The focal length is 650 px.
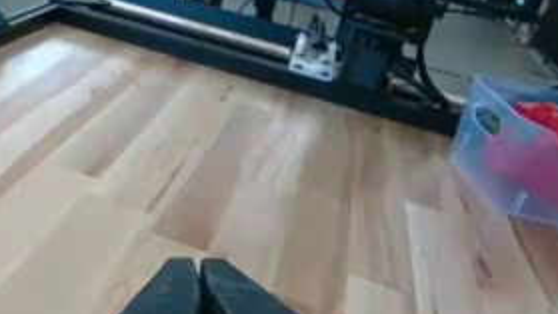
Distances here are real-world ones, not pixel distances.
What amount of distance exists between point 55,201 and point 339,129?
1.123ft

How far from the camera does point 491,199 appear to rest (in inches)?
24.11

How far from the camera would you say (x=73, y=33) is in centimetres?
72.1

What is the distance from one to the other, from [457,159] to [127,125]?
324 mm

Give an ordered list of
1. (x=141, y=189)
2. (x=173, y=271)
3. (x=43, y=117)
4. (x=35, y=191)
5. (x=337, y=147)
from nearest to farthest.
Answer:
(x=173, y=271)
(x=35, y=191)
(x=141, y=189)
(x=43, y=117)
(x=337, y=147)

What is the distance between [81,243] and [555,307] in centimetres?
31.6

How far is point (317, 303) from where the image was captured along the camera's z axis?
1.272 ft

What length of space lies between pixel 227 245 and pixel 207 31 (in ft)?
1.494

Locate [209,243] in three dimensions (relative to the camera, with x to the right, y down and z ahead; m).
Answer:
(-0.045, 0.055, 0.410)

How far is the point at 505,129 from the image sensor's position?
59.7cm

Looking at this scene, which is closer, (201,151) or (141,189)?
(141,189)

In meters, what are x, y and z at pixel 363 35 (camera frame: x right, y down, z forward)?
(0.084, -0.129, 0.728)

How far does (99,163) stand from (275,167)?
5.97 inches

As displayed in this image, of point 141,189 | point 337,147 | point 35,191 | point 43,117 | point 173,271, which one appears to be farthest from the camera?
point 337,147

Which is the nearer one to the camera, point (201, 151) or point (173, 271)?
point (173, 271)

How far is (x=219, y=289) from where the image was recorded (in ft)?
0.299

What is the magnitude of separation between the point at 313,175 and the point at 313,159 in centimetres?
3.4

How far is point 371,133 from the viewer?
0.691 meters

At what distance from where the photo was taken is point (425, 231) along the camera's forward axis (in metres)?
0.517

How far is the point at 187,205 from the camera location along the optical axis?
0.447 meters

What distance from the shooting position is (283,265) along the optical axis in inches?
16.33

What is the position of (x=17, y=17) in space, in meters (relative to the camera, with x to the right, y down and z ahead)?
(-0.281, -0.152, 0.664)

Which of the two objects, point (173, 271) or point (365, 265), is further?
point (365, 265)
